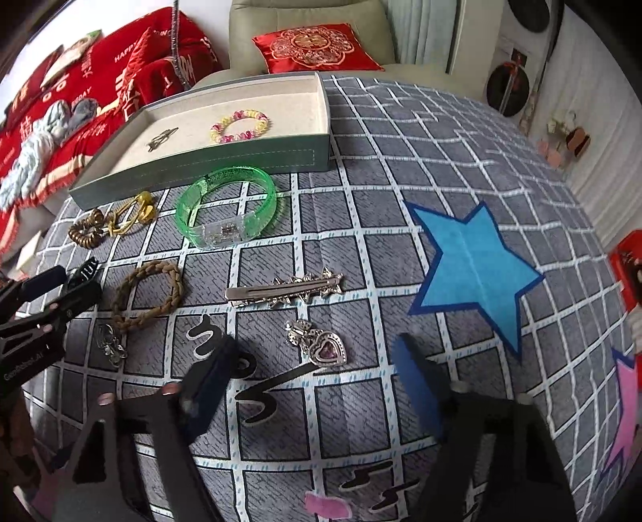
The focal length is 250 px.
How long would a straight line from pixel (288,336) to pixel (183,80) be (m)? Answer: approximately 0.94 meters
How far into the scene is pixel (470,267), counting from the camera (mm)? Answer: approximately 144 millimeters
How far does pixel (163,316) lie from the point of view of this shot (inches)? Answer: approximately 5 inches
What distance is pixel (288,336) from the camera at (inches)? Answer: approximately 5 inches
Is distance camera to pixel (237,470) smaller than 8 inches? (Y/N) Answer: Y
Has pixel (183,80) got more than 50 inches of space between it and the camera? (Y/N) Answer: N
